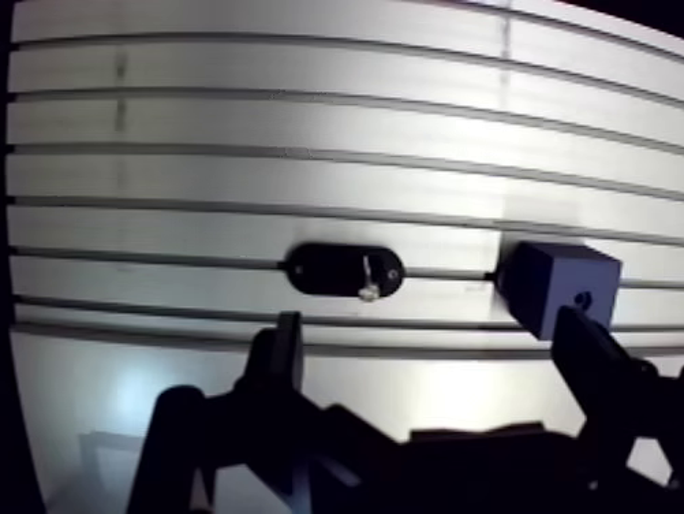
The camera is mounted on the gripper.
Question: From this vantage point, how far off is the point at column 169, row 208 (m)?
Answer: 0.452 meters.

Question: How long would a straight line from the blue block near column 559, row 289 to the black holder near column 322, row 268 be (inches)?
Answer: 8.1 inches or so.

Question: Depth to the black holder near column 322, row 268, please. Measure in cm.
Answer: 45.7 centimeters from the camera.

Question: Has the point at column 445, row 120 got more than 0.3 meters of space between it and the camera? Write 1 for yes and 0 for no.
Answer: 1

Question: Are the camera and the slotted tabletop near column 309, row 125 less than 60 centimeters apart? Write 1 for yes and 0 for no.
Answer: 1

